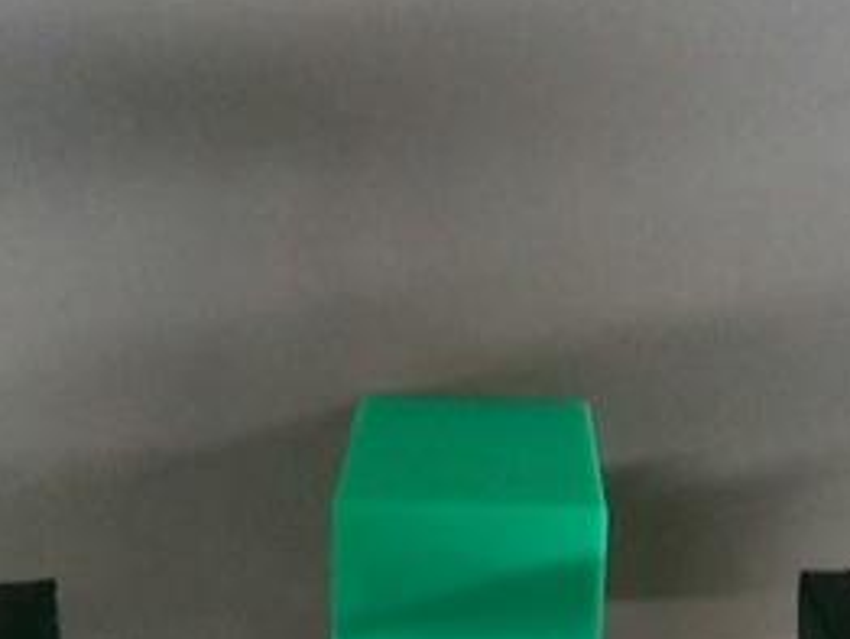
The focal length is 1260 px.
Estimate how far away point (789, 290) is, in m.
0.180
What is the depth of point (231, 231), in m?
0.178
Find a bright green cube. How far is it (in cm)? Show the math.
Location: (475, 501)
Endpoints: (336, 567), (605, 574)
Size in pixels = sqrt((605 - 336)^2 + (574 - 567)^2) = 269 px
Actual size ≈ 3.2 cm
Depth = focal length * actual size / size in pixels = 1260 * 3.2 / 269 = 15.0 cm
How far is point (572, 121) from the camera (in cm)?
17.5
